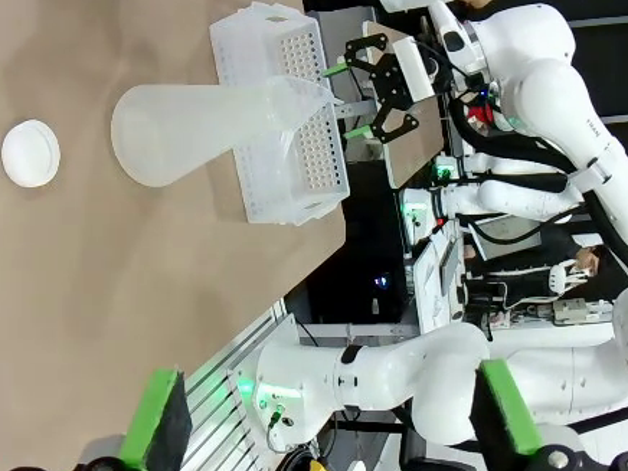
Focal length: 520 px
Prompt: Depth of the spot at <535, 310> minus depth of the spot at <183, 160>?
A) 824 centimetres
B) 414 centimetres
C) 208 centimetres
Response: B

Prompt: Depth of the spot at <360, 332> minus depth of the small white cap at <29, 154>?
A) 263 centimetres
B) 113 centimetres
C) 173 centimetres
Response: C

Prompt: Depth of the spot at <451, 175> minus depth of the frosted conical flask at <212, 131>?
A) 200 centimetres
B) 1549 centimetres
C) 395 centimetres
D) 783 centimetres
Response: A

Prompt: Please tell me the depth of the spot at <262, 249> as seen from the camera.
A) 36 centimetres
B) 71 centimetres
Response: B

Prompt: How much further from the lens than the spot at <12, 267> is the spot at <300, 257>?
A) 87 centimetres
B) 46 centimetres
Response: B

Prompt: distance the small white cap at <29, 154> and the frosted conical flask at <212, 131>
A) 32 centimetres
B) 16 centimetres
Response: B

